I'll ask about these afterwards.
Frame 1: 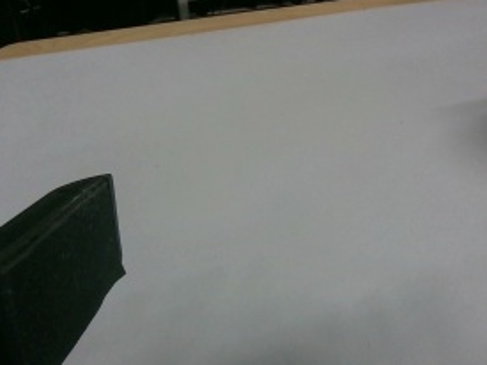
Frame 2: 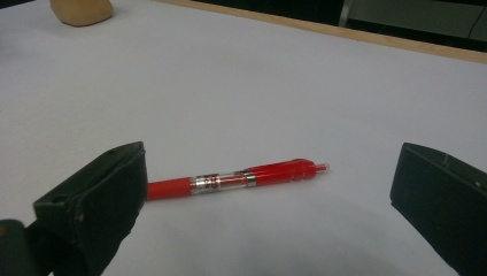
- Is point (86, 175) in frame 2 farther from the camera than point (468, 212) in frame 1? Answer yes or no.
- no
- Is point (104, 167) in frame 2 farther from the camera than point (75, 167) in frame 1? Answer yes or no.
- no
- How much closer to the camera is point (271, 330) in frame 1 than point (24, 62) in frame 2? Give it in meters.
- 0.15 metres
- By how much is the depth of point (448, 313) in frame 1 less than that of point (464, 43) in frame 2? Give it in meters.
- 1.13 metres
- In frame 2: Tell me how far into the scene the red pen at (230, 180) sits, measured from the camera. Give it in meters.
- 0.17 metres
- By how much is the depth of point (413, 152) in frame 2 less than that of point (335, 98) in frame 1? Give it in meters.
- 0.21 metres
